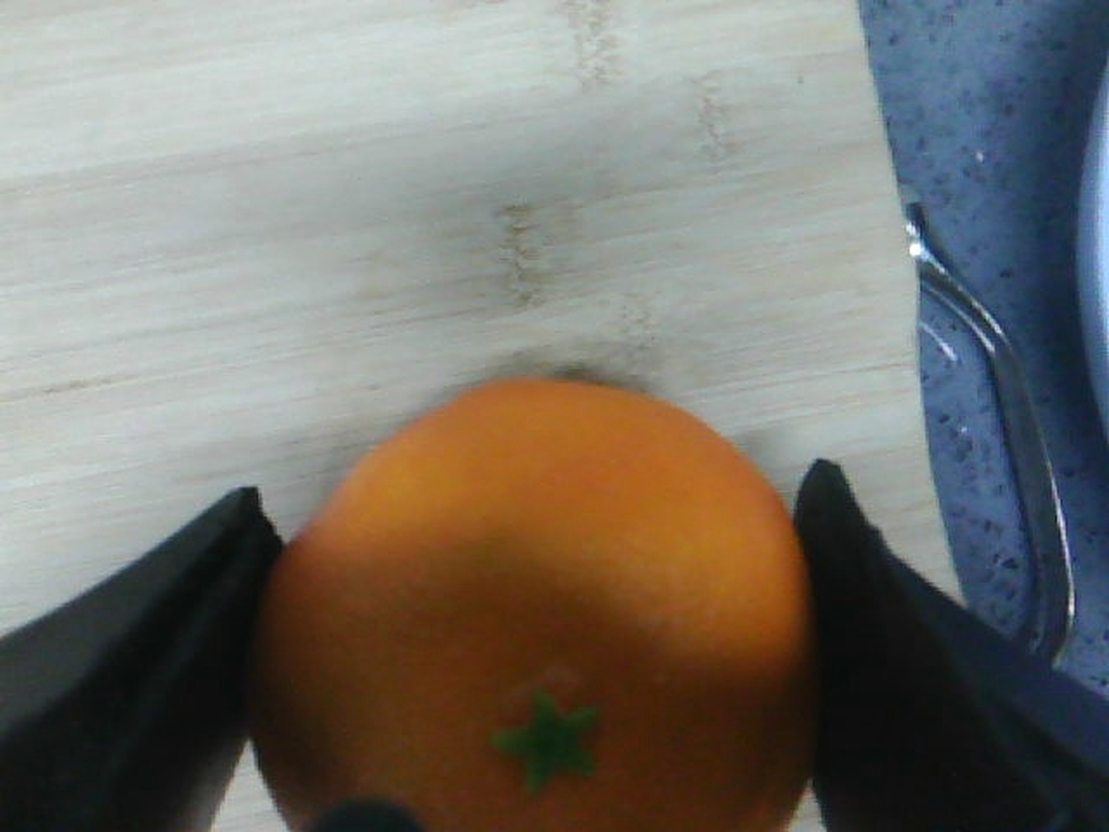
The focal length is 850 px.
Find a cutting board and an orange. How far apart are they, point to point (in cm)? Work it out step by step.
Cutting board: at (295, 221), depth ≈ 15.2 cm
Orange: at (538, 624), depth ≈ 8.8 cm
Offset in the image plane ≈ 7.0 cm
Depth offset = 15.2 - 8.8 = 6.4 cm
Total distance = √(offset in the image plane² + depth offset²) = √(7.0² + 6.4²) = 9.5 cm
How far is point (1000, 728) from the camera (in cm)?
7.1
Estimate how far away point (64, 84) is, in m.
0.153
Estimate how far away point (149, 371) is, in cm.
14.8
